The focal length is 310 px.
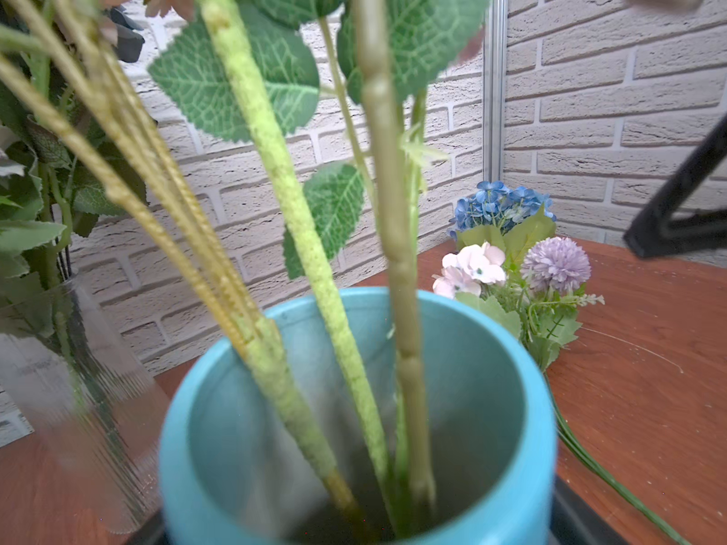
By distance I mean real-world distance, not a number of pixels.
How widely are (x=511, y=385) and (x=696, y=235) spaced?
153mm

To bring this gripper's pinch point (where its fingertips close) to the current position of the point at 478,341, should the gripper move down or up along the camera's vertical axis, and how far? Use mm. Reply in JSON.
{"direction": "up", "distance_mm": 35}

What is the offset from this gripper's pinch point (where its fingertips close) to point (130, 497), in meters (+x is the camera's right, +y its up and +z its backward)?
(-0.196, -0.121, -0.160)

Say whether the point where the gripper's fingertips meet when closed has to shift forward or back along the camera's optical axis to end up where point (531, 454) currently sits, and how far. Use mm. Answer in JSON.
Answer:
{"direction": "back", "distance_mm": 40}

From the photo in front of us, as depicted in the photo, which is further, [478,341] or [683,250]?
[683,250]

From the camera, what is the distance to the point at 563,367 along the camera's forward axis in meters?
0.33

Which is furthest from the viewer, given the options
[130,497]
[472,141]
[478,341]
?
[472,141]

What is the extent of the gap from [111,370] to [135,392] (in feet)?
0.09

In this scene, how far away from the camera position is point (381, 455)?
3.21 inches

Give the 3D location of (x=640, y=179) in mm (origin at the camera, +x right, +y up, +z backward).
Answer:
(469, 147, -503)

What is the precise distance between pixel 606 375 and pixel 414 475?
1.129 feet

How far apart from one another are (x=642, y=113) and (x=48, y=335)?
761 millimetres

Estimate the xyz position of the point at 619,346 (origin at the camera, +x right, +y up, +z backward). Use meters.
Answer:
(0.296, -0.080, -0.339)

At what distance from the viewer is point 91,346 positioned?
23.4 centimetres

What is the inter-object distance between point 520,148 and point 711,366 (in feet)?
1.65

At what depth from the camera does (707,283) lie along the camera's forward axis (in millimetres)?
410

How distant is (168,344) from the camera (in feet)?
1.54

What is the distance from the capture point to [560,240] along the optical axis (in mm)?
326

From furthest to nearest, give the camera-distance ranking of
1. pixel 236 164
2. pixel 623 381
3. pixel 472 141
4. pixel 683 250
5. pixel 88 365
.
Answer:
pixel 472 141 > pixel 236 164 > pixel 623 381 > pixel 88 365 > pixel 683 250

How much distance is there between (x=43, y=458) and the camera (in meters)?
0.34

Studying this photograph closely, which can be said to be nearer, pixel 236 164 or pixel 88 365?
pixel 88 365

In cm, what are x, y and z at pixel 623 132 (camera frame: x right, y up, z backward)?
(43.7, 22.0, -50.3)

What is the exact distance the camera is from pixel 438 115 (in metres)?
0.61

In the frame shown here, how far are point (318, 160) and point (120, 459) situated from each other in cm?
43.1

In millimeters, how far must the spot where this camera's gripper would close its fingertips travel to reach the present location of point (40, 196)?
234

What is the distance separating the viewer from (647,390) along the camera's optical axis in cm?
28.5

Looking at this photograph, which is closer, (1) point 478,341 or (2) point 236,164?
(1) point 478,341
